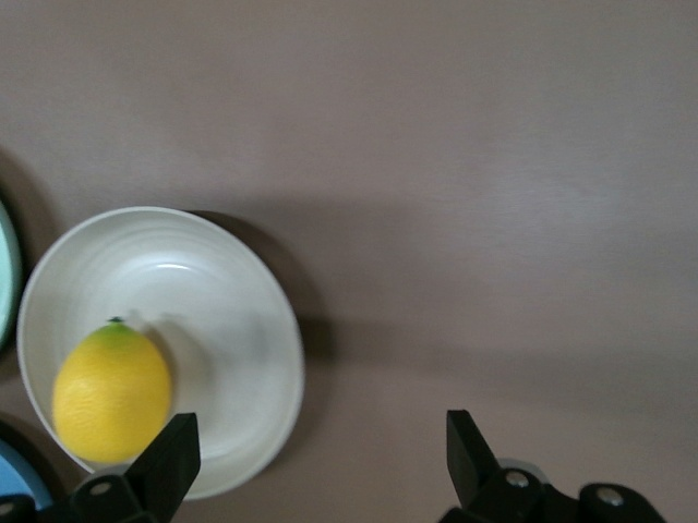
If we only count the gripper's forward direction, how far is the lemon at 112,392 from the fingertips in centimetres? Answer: Approximately 8.1 centimetres.
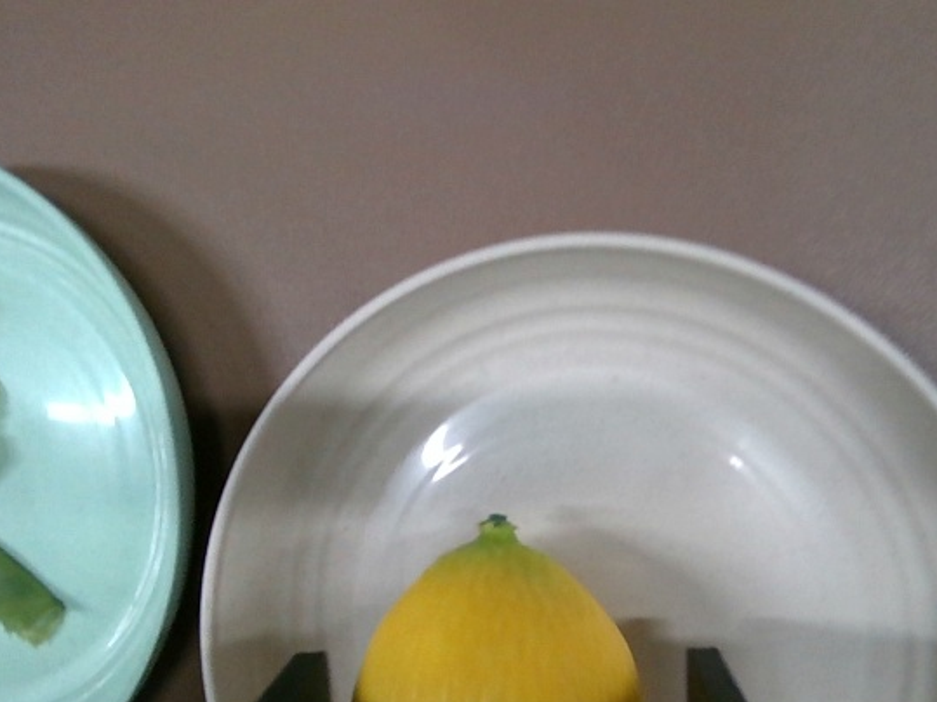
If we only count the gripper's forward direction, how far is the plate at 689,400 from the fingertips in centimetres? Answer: Approximately 1.1 centimetres.
